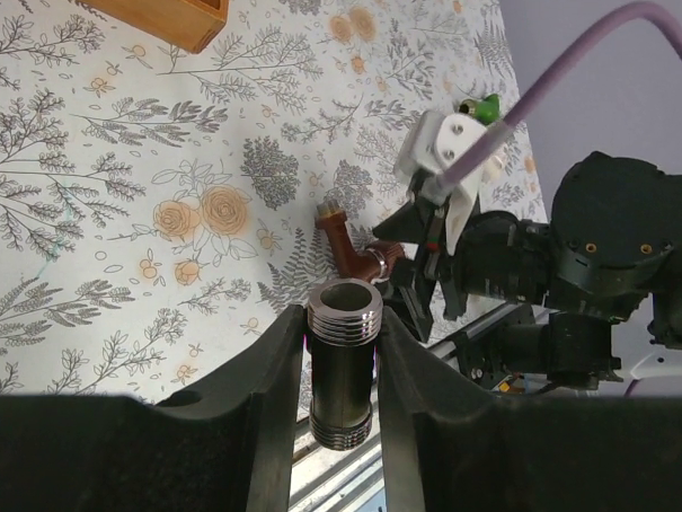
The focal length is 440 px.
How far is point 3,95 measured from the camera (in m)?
0.26

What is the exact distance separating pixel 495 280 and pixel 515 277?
1.3 cm

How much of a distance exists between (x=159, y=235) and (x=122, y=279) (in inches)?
1.54

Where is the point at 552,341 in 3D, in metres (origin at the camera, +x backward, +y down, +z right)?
(-0.500, 0.099, 0.246)

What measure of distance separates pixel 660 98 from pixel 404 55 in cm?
42.4

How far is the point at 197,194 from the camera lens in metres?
0.33

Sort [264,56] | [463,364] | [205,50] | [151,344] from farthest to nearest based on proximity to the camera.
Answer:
[463,364] > [264,56] > [205,50] > [151,344]

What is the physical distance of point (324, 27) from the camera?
443 millimetres

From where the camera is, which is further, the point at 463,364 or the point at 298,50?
the point at 463,364

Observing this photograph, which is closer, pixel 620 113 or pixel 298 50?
pixel 298 50

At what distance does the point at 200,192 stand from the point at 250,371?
26.5 cm

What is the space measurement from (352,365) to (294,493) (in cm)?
28.1

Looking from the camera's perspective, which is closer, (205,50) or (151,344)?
(151,344)

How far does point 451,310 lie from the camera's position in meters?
0.32

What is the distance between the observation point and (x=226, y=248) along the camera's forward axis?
33.9 centimetres

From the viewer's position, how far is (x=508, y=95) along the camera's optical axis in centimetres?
71.4

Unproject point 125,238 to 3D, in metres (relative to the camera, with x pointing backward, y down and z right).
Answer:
(-0.290, -0.011, -0.142)

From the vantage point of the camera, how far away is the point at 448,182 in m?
0.23

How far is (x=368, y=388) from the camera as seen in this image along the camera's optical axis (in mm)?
129

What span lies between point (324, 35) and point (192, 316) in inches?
12.09

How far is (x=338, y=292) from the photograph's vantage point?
0.13 meters

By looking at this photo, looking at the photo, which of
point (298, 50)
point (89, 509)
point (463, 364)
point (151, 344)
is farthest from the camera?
point (463, 364)

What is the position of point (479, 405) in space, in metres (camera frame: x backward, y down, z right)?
(-0.069, 0.024, 0.022)
